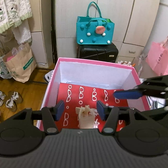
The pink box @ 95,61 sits 23.2 cm from the camera.
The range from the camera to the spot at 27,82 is 106.7 cm.
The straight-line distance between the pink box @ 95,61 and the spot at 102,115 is 14.8 cm.
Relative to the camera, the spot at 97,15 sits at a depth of 69.0 cm.
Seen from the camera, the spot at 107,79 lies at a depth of 27.2 cm.
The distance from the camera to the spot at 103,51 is 74.8 cm.
